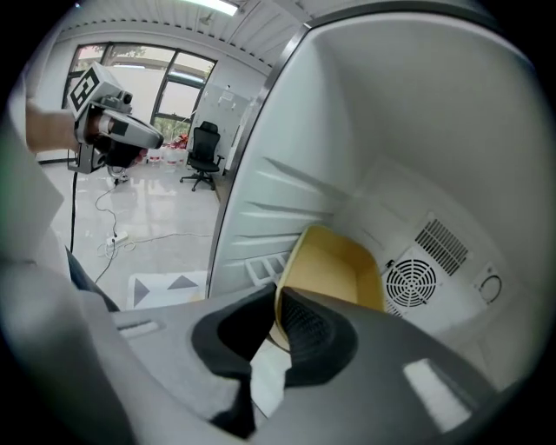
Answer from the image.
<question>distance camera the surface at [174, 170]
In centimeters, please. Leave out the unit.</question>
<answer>215</answer>
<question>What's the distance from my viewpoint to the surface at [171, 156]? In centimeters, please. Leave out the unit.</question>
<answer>199</answer>
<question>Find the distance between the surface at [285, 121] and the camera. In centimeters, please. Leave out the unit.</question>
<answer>8</answer>
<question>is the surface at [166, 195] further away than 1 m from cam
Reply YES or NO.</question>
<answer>YES.</answer>
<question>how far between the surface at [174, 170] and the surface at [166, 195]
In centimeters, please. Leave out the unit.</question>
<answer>94</answer>
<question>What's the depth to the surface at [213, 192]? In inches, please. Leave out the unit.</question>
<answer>87</answer>
